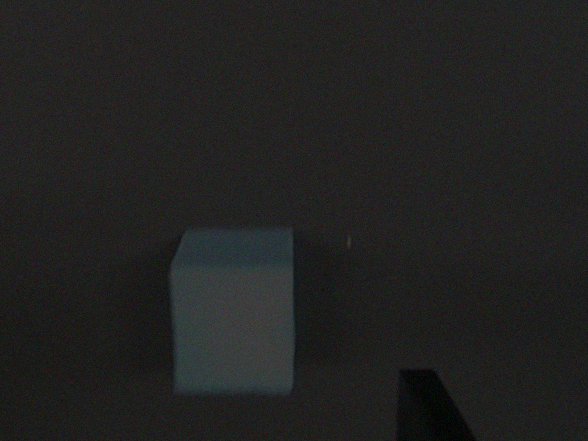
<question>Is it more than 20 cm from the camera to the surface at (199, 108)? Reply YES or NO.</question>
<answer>YES</answer>
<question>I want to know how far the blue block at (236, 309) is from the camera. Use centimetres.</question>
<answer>34.4 cm</answer>
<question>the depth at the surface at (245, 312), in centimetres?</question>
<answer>34.4 cm</answer>
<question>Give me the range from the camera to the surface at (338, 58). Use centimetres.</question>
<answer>37.4 cm</answer>
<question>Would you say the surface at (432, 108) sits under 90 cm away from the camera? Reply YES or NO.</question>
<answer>YES</answer>
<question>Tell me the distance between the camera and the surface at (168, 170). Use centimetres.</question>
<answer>38.7 cm</answer>
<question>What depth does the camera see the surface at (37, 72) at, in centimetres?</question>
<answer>36.9 cm</answer>
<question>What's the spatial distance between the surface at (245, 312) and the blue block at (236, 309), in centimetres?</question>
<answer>0.5 cm</answer>
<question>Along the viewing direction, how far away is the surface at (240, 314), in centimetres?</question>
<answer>34.4 cm</answer>
